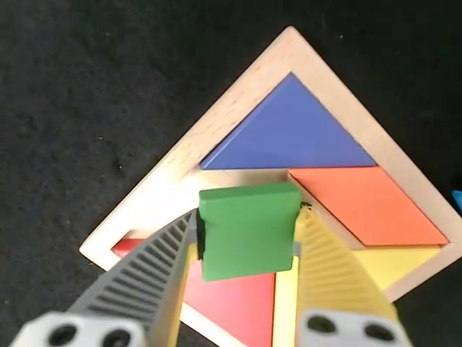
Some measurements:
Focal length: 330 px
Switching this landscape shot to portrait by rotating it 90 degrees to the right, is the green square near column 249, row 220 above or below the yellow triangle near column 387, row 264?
Above

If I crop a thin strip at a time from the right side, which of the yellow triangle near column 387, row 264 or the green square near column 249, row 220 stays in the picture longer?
The green square

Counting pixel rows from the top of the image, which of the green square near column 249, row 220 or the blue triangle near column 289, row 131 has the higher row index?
The green square

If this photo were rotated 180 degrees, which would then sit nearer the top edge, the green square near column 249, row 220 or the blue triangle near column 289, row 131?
The green square

